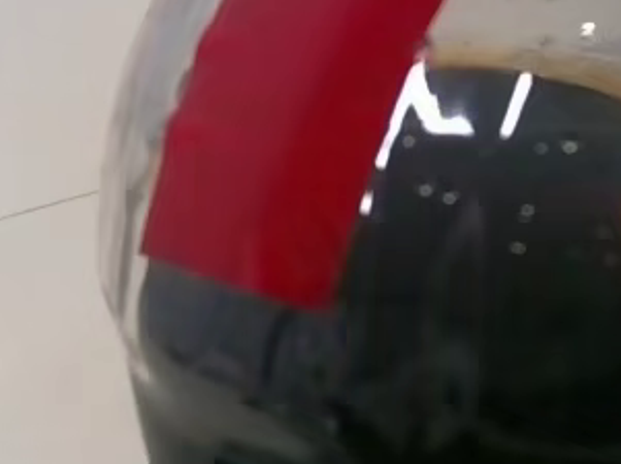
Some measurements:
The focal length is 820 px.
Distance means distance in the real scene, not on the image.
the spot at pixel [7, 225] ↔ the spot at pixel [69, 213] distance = 1.9 centimetres
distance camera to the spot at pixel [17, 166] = 28.3 centimetres
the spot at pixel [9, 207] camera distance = 26.1 centimetres
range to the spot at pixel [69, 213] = 25.7 centimetres
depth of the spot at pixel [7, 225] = 25.4 centimetres
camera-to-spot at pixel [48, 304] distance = 22.2 centimetres
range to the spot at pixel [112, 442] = 18.3 centimetres
